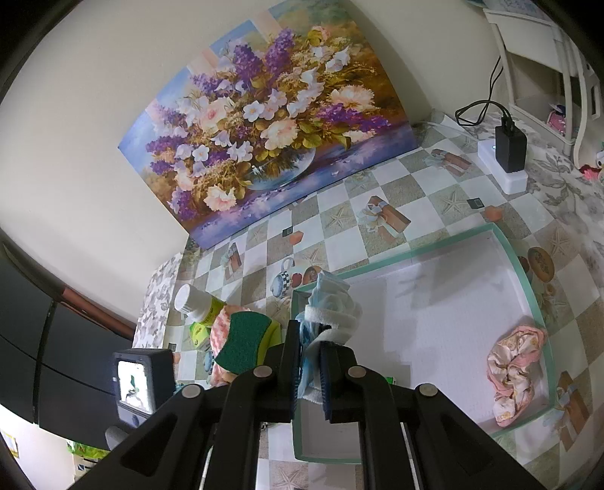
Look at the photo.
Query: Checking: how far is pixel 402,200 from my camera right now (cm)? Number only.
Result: 34.3
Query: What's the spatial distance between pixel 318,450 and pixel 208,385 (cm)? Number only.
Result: 24.3
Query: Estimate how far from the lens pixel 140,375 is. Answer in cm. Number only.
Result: 14.6
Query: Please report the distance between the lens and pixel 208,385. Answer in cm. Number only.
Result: 36.2
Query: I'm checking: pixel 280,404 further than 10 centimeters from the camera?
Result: No.
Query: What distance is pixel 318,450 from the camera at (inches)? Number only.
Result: 8.5
